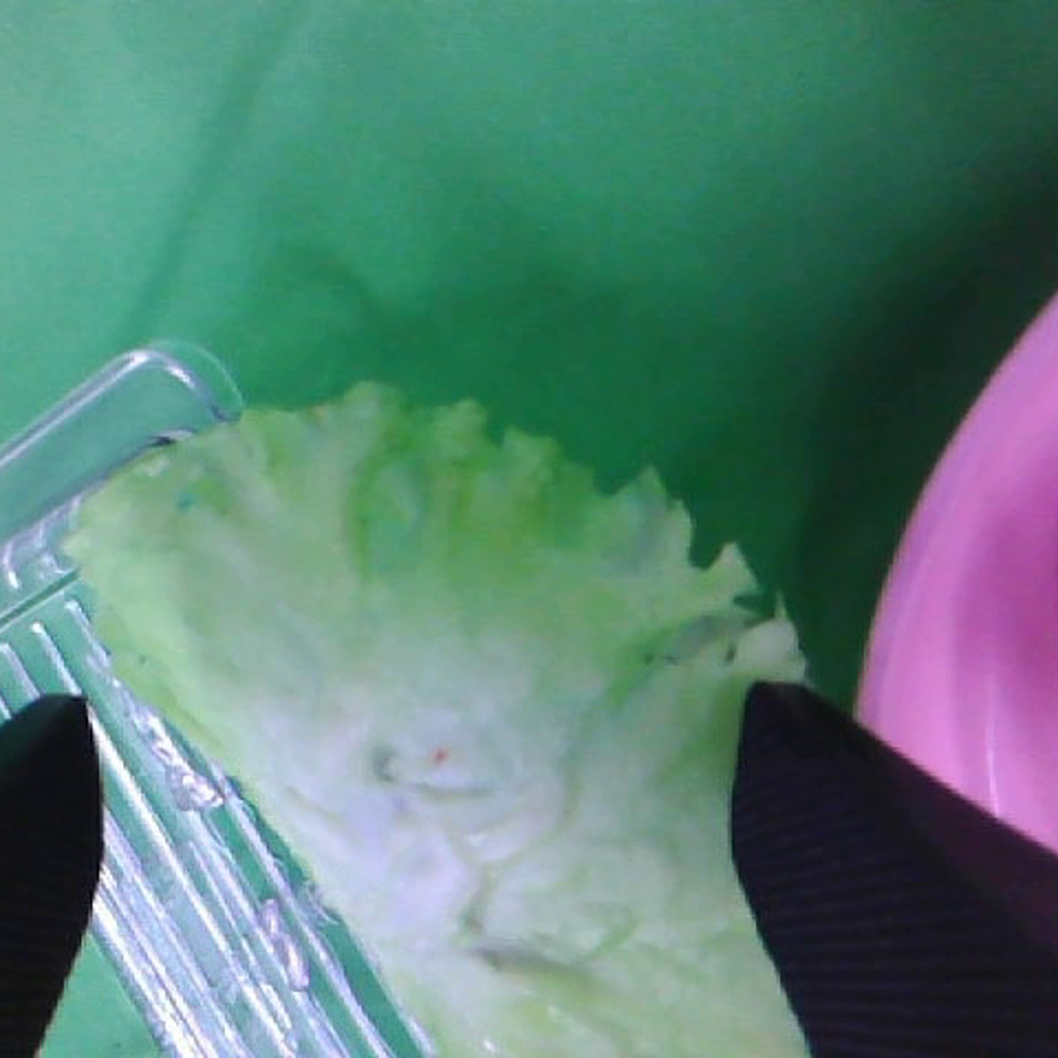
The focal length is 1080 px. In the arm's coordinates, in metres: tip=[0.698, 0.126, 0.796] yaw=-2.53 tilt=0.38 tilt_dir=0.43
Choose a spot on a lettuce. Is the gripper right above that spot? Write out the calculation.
Lettuce: pixel (373, 574)
Where the gripper would land: (445, 719)
Error right in the image ≈ -0.010 m
Error up in the image ≈ 0.018 m
Image right, in the arm's axes = (cos(yaw), sin(yaw)) = (cos(-2.53), sin(-2.53)) = (-0.819, -0.574)
Image up, in the arm's axes = (-sin(yaw), cos(yaw)) = (0.574, -0.819)
Move = error right × image right + error up × image up = -0.010 × (-0.819, -0.574) + 0.018 × (0.574, -0.819) = (0.019, -0.009) m
Goal = tip + move = (0.698, 0.126) + (0.019, -0.009) = (0.717, 0.117) m
Distance to move = √(0.019² + (-0.009)²) = 0.021 m
Lined up (within 0.02 m)? 0.021 ≥ 0.02, so no
